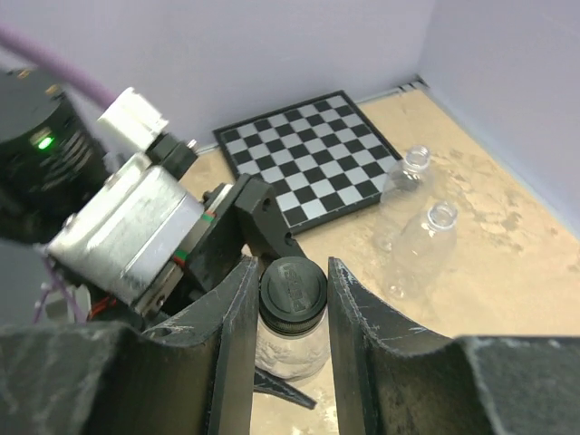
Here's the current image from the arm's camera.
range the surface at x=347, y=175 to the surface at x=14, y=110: 22 inches
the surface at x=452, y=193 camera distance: 26 inches
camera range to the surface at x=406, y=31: 31 inches
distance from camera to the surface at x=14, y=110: 6 inches
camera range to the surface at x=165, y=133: 5 inches
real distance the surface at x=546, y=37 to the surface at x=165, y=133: 28 inches
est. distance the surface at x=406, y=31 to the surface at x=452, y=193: 16 inches
